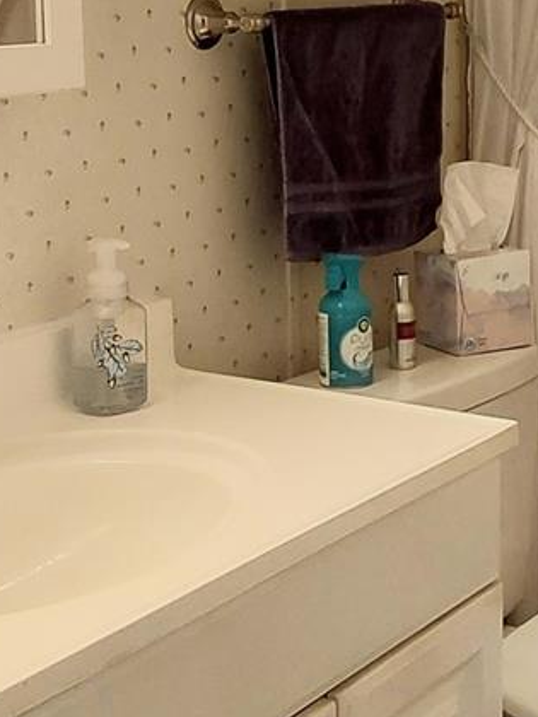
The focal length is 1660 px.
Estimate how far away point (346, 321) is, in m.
2.071
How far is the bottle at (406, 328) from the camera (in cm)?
218.2
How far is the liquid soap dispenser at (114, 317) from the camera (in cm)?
176.3
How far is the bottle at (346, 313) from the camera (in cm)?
210.1
